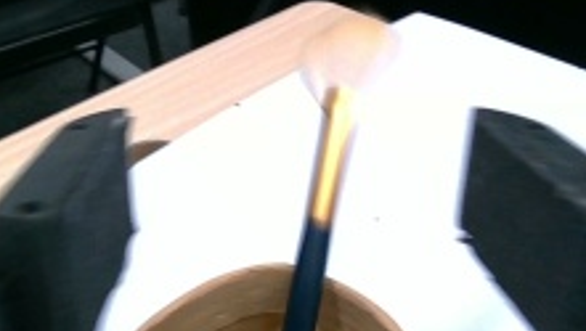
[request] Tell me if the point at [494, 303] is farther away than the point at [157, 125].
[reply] No.
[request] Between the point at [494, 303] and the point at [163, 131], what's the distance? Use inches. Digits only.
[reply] 8.4
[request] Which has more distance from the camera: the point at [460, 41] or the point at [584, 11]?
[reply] point at [584, 11]
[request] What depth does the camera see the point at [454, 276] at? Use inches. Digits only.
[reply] 9.9
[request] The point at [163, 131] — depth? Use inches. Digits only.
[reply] 14.0
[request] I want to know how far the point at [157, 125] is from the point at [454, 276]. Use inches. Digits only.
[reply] 7.9
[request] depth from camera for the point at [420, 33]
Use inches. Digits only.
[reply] 16.6
